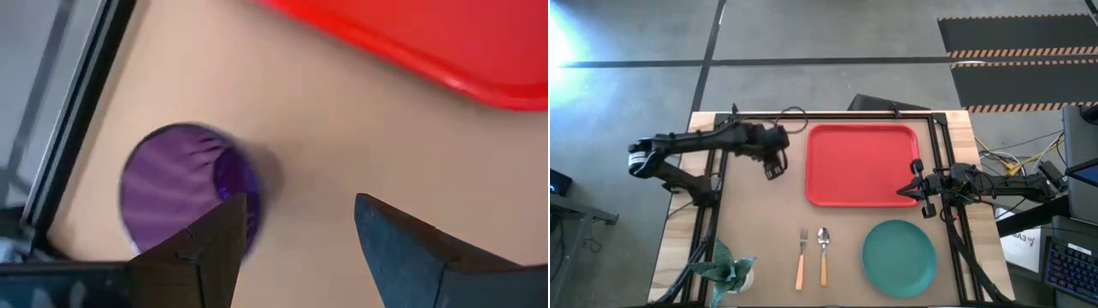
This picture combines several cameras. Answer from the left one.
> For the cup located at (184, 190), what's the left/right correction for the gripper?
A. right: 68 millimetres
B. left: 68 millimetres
B. left: 68 millimetres
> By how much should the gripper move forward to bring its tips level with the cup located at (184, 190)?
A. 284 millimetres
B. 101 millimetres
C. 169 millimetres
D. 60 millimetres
D. 60 millimetres
